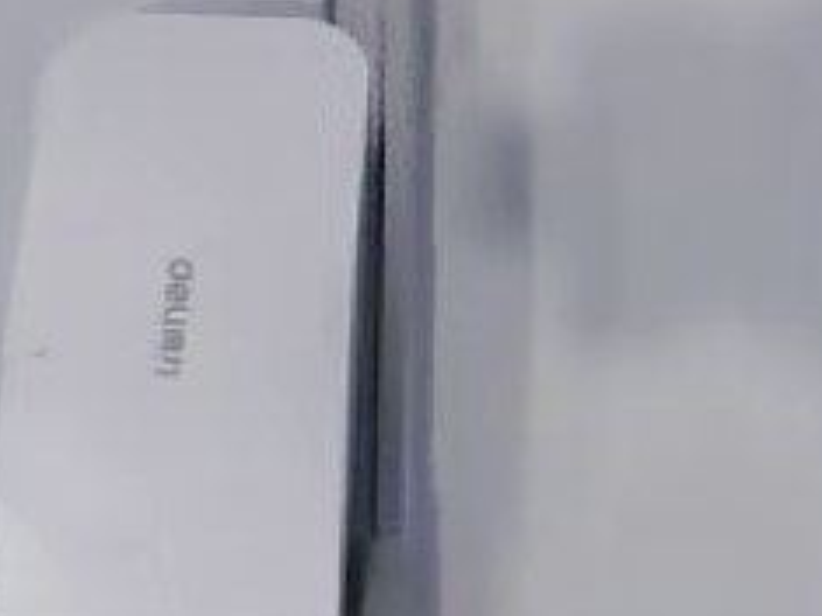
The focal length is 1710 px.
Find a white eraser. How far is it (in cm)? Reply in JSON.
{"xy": [183, 299], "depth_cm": 30.5}
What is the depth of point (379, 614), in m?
0.318
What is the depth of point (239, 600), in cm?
29.2
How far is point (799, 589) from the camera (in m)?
0.337
